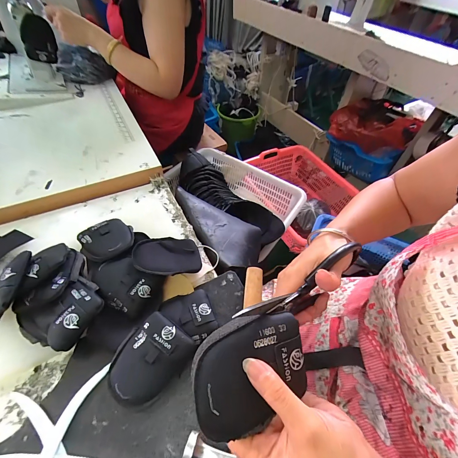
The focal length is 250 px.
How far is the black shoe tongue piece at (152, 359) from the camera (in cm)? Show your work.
Edge pixels: (178, 328), (114, 397)
Real size ~ 11.5 cm
Apparent size = sqrt((178 - 114)**2 + (397 - 328)**2) = 94 px
Depth = focal length * real size / apparent size = 250 * 11.5 / 94 = 30.6 cm
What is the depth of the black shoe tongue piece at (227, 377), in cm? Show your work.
Edge pixels: (246, 316), (245, 437)
Real size ~ 9.3 cm
Apparent size = sqrt((246 - 245)**2 + (437 - 316)**2) = 121 px
Depth = focal length * real size / apparent size = 250 * 9.3 / 121 = 19.2 cm
